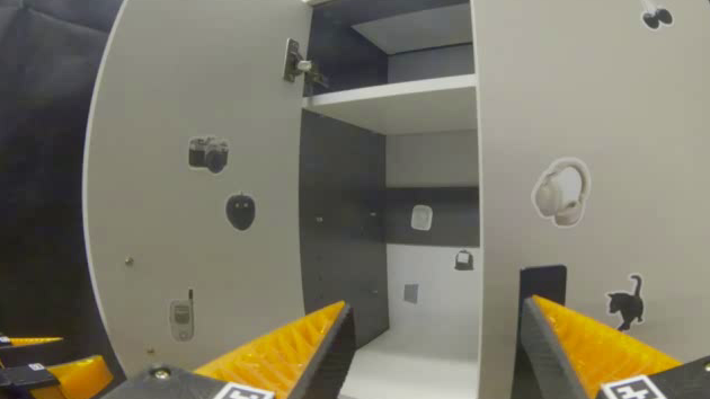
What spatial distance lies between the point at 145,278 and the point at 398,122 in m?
0.440

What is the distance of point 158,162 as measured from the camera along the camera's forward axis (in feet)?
0.927

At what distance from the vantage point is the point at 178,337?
293mm

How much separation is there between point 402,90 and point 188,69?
23.3 cm

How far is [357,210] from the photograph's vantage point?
60.0cm

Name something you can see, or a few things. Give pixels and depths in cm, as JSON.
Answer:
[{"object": "cabinet", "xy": [432, 191], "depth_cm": 66.7}]

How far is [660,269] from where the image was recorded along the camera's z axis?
202 millimetres

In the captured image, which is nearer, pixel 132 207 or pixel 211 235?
pixel 132 207

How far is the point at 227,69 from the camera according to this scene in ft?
1.097

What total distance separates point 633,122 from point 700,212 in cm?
10.8

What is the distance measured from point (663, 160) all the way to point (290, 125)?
1.293 ft

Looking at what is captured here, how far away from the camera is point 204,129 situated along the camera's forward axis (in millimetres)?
322

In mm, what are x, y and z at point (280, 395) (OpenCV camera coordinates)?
(-25, 65, 92)

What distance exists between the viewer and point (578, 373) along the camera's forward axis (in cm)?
8.5

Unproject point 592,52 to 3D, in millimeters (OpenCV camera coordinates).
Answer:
(173, -122, 204)

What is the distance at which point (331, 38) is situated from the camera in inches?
19.22

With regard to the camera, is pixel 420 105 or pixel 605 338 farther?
pixel 420 105

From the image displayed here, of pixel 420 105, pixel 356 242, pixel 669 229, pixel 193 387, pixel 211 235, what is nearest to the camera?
pixel 193 387
